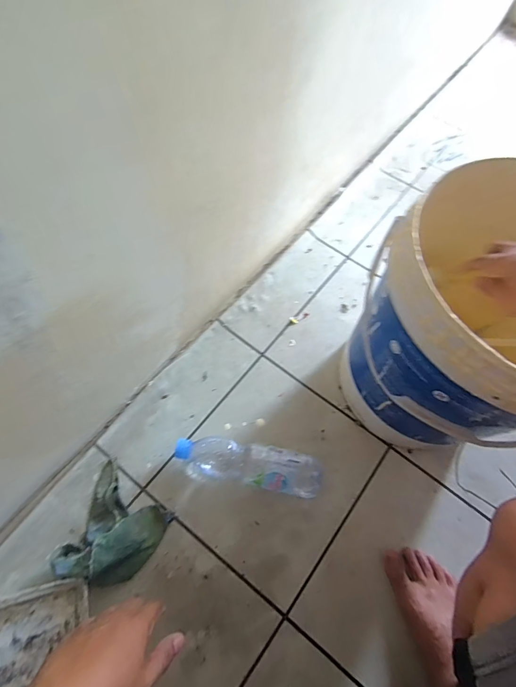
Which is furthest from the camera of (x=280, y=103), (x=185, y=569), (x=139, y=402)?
(x=139, y=402)

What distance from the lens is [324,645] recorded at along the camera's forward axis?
540 millimetres

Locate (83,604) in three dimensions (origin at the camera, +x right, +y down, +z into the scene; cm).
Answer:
(-25.3, 38.0, 52.9)

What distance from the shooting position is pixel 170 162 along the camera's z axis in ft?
1.373

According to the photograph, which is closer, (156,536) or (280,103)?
(280,103)

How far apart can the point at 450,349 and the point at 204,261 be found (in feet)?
1.242

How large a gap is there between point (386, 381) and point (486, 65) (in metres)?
1.568

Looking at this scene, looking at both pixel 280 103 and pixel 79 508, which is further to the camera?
pixel 79 508

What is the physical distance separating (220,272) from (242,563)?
1.574 feet

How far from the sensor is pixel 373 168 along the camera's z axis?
3.247 feet

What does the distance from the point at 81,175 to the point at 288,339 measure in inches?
19.11

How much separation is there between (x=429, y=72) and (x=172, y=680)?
190.6 centimetres

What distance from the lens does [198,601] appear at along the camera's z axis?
0.550 m

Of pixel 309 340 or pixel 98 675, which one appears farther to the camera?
pixel 309 340

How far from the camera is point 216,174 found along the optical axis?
0.481 metres

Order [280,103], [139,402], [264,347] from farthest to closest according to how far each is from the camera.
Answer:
[264,347]
[139,402]
[280,103]

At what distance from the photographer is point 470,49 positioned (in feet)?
4.600

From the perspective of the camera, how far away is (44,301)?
14.38 inches

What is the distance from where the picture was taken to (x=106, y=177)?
1.187 feet

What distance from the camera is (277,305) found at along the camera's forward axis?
0.770 meters

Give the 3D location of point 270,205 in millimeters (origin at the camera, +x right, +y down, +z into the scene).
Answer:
(23, -246, 650)

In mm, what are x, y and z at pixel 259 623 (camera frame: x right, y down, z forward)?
(2, 417, 541)

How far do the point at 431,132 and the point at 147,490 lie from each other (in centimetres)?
122.4
